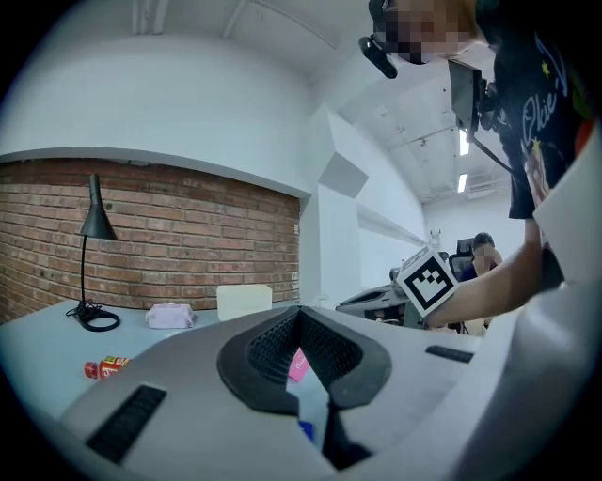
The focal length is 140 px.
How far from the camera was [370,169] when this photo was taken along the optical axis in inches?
60.12

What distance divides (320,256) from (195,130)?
0.89 m

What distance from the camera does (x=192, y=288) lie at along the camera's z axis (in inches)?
20.80

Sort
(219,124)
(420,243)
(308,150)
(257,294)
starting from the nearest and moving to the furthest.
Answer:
(257,294) < (219,124) < (308,150) < (420,243)

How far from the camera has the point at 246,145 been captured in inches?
24.79

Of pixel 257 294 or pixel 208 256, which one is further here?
pixel 208 256

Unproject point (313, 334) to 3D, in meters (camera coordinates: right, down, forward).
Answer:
(0.010, 0.066, 0.084)

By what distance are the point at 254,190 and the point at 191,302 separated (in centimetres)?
66.2

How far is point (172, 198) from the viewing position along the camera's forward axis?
515 mm

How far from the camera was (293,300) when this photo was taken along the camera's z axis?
83.1cm

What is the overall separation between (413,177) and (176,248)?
180.44 inches

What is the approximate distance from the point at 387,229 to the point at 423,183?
3.01 m

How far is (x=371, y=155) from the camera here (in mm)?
1667

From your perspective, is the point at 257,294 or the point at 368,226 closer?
the point at 257,294

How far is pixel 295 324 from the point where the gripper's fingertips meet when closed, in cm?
2.1

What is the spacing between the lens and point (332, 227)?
83.6 centimetres

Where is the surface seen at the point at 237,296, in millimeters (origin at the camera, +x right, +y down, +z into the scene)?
(-217, 211, 457)

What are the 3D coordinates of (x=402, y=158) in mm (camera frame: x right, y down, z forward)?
(2182, -1668, 2385)

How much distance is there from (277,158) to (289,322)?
0.83 m

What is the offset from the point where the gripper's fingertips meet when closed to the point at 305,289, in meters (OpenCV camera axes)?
(0.030, 0.265, 0.710)

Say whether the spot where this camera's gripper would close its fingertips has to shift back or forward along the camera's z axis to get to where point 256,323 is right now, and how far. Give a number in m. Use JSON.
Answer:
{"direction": "back", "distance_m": 0.032}

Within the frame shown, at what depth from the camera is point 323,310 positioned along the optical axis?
9.9 cm

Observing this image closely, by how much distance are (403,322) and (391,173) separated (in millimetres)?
2723

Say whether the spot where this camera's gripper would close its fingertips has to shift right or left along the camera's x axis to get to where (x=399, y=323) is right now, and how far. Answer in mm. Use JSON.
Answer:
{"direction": "right", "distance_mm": 151}

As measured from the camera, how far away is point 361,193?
4.078ft

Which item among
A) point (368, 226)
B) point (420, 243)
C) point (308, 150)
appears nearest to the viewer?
point (308, 150)
